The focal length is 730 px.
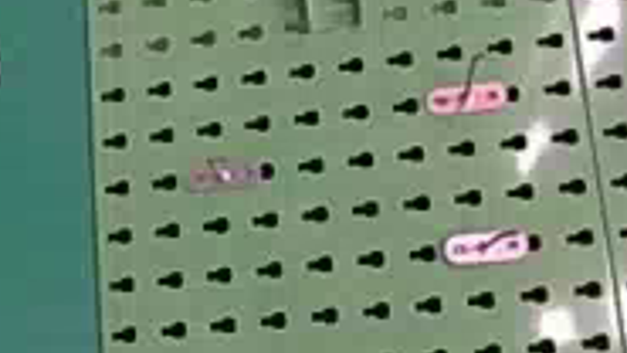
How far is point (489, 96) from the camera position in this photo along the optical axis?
0.771 m

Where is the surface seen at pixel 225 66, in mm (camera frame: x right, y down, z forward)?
(-95, -117, 808)

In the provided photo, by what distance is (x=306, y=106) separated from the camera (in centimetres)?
78.7

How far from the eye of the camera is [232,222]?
2.503 ft

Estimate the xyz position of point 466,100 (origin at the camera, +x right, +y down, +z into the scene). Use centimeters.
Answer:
(15.8, -7.7, 77.2)

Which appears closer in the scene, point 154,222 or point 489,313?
point 489,313

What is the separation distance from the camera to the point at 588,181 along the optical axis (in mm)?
738

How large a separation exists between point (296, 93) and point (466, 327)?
0.987 feet

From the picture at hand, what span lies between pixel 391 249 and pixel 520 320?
0.475ft

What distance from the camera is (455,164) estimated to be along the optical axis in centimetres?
75.6

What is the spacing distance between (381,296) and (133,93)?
0.347 meters

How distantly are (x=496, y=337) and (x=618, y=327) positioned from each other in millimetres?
118

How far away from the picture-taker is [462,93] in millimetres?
774

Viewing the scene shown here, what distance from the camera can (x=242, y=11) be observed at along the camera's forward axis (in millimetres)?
822

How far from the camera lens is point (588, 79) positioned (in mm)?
766

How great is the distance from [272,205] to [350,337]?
0.159 meters

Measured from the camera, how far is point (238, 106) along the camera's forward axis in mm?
795

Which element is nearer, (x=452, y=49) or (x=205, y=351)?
(x=205, y=351)

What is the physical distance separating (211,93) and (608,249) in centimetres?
44.0

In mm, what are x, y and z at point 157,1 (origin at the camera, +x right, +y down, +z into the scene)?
(-176, -195, 852)
